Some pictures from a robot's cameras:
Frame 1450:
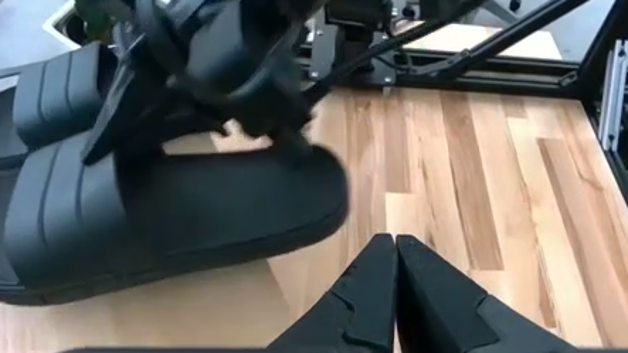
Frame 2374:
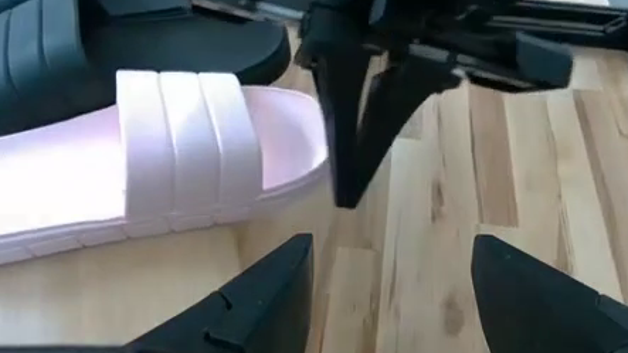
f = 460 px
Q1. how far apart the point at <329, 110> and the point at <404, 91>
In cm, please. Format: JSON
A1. {"answer_cm": 3.7}

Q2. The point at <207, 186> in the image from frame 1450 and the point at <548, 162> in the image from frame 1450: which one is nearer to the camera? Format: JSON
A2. {"answer": "point at <207, 186> in the image from frame 1450"}

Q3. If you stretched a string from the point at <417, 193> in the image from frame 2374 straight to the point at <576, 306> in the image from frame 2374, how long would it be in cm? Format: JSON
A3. {"answer_cm": 41.6}

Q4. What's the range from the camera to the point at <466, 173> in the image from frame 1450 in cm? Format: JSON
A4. {"answer_cm": 59.4}

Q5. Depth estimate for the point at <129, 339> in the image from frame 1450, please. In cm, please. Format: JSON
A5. {"answer_cm": 31.3}

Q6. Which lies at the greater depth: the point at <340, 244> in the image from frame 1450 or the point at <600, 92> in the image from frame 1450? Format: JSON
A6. {"answer": "point at <600, 92> in the image from frame 1450"}

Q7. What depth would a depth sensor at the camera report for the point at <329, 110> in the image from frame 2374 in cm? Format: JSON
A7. {"answer_cm": 20.1}

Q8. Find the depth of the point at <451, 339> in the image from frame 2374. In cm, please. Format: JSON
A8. {"answer_cm": 38.3}

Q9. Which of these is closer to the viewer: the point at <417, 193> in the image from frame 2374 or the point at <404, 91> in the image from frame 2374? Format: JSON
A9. {"answer": "point at <404, 91> in the image from frame 2374"}

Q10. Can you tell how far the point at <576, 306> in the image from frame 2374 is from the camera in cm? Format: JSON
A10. {"answer_cm": 6.6}

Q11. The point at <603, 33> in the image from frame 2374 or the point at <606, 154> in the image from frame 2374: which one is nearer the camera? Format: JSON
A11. {"answer": "point at <606, 154> in the image from frame 2374"}

